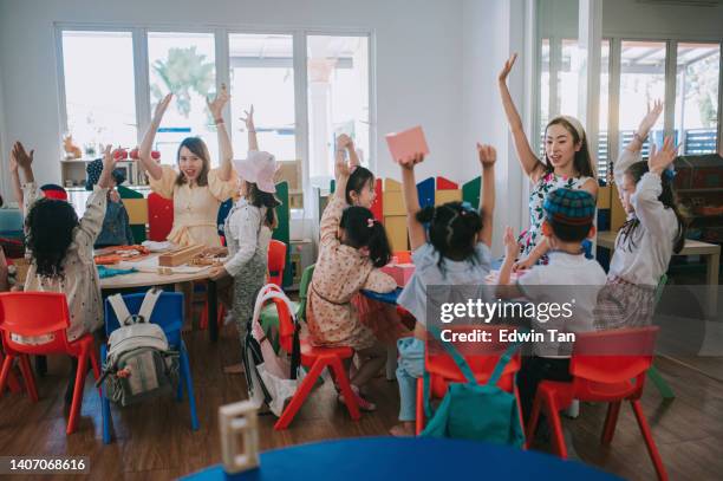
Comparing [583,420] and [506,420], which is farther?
[583,420]

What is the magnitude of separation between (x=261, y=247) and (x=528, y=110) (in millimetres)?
3168

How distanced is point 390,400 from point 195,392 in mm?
1088

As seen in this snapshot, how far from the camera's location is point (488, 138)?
20.5 ft

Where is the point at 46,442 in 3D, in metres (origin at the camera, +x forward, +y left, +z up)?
(2.87, 1.44, -0.92)

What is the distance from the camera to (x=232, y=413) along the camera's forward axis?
3.64 ft

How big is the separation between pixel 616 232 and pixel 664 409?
144 cm

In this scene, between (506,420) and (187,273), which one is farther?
(187,273)

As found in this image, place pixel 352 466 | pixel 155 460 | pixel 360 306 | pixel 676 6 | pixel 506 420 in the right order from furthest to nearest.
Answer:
pixel 676 6, pixel 360 306, pixel 155 460, pixel 506 420, pixel 352 466

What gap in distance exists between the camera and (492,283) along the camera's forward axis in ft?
8.95

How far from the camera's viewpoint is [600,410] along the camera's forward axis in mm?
3191

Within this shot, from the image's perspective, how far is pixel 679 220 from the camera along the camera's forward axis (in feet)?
10.3

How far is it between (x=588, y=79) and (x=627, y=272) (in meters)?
2.14

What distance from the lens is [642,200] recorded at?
2770 millimetres

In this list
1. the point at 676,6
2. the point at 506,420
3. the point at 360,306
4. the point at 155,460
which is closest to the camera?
the point at 506,420

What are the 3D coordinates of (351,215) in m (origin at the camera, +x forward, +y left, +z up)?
(2.93, 0.05, 0.12)

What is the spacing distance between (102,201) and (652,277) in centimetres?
269

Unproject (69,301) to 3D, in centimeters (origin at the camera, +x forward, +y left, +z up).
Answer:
(301, 140, -29)

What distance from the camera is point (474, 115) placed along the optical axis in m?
6.56

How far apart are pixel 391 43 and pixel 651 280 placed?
14.7ft

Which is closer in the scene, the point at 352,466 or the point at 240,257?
the point at 352,466

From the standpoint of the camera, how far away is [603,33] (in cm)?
467

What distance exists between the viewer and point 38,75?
20.1ft
